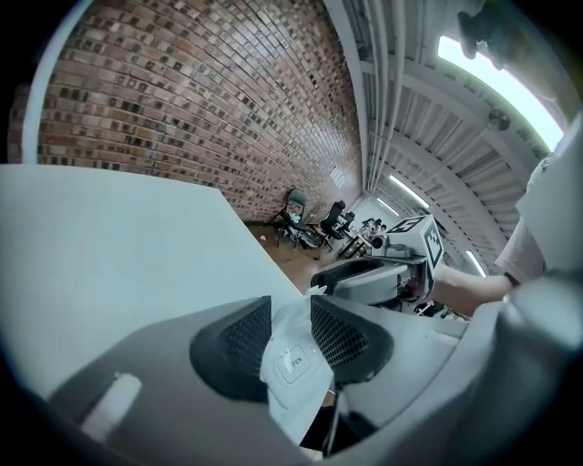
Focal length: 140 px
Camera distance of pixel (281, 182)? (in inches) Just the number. 69.5
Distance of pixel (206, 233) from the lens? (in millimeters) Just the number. 279
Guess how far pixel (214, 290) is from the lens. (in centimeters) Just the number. 19.4
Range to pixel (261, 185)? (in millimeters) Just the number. 1551
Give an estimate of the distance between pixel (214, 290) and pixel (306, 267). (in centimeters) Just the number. 195.1
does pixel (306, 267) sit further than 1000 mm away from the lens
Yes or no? yes
